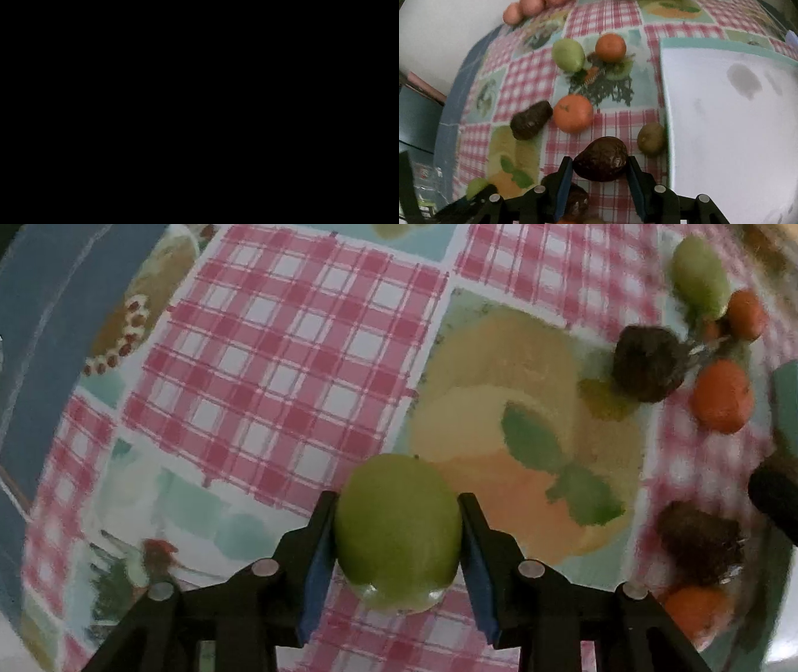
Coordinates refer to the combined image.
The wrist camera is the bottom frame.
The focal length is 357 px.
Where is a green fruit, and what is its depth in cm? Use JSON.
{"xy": [398, 533], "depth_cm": 8.6}
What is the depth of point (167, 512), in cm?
12.6
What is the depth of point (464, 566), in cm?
9.5
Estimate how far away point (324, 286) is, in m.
0.156
